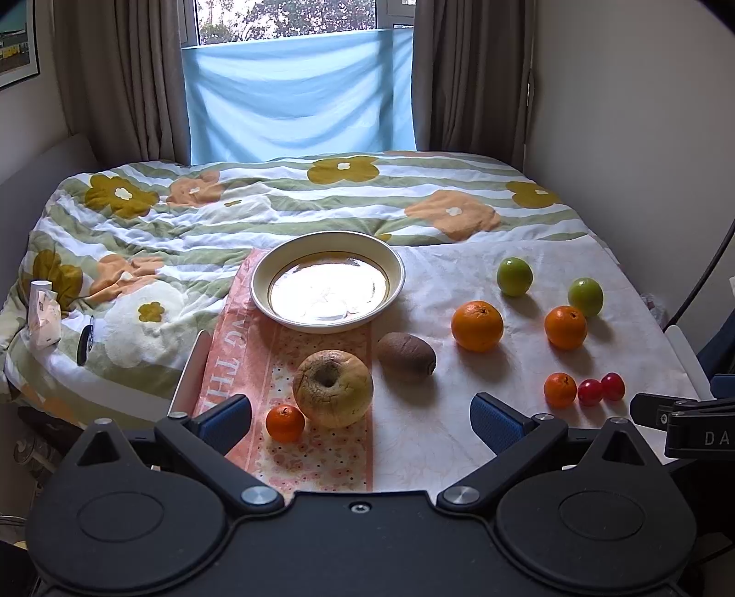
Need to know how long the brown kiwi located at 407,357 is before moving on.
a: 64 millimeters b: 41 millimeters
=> a
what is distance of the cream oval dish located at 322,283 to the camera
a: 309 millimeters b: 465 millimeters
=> b
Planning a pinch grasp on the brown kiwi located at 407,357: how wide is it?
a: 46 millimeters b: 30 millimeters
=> a
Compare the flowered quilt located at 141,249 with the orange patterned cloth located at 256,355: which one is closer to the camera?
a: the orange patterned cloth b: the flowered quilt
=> a
